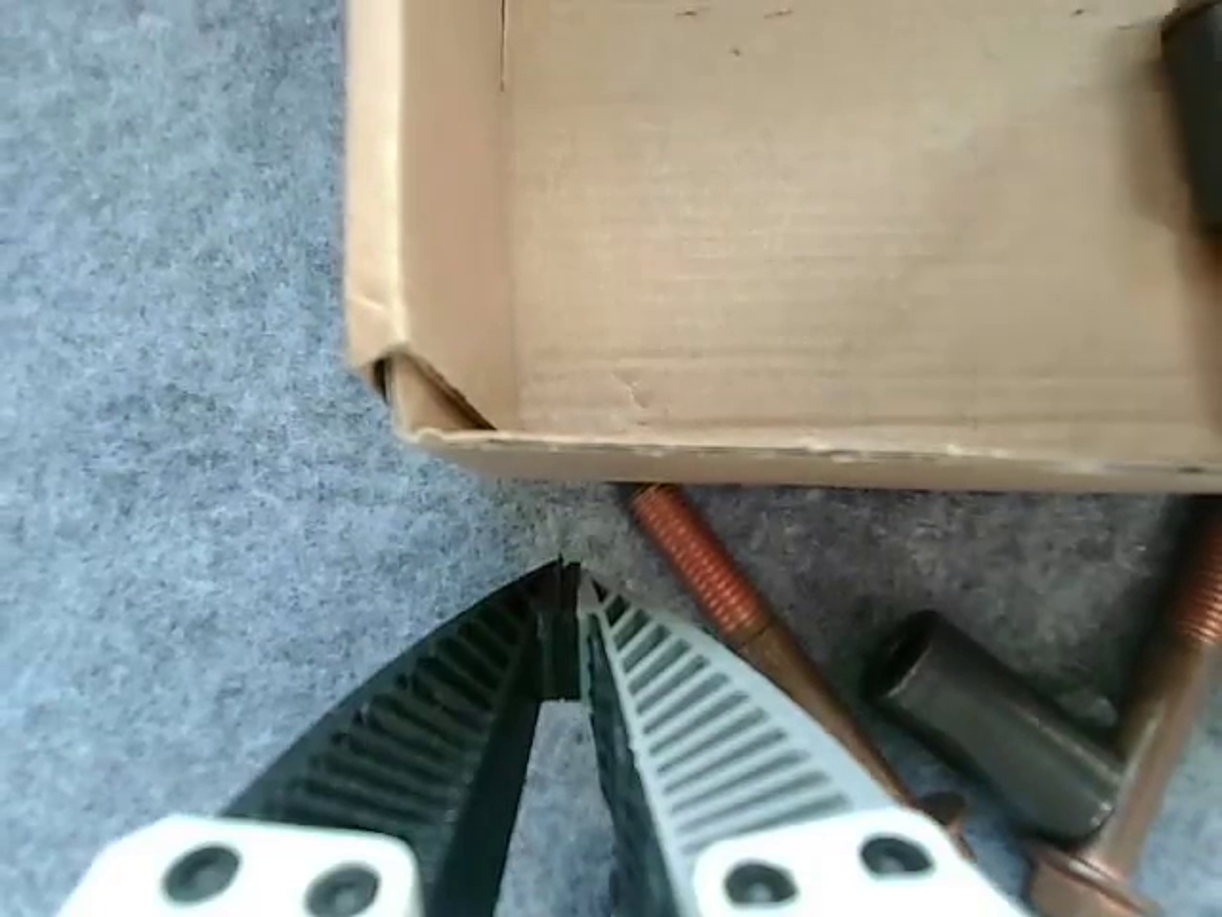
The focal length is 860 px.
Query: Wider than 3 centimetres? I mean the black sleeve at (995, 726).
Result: no
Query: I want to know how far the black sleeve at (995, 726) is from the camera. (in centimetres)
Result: approx. 12.3 centimetres
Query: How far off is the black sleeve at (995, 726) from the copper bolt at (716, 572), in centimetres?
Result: approx. 4.4 centimetres
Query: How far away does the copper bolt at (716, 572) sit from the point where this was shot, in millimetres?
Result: approx. 129 millimetres
